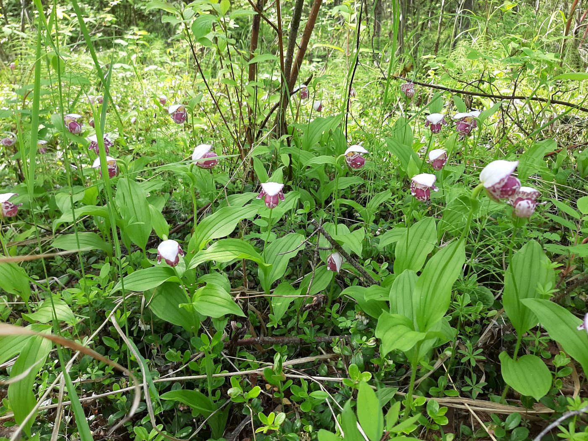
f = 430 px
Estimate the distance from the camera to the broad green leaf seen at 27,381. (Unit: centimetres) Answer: The distance from the camera to the broad green leaf seen at 27,381 comes out to 33.9 centimeters.
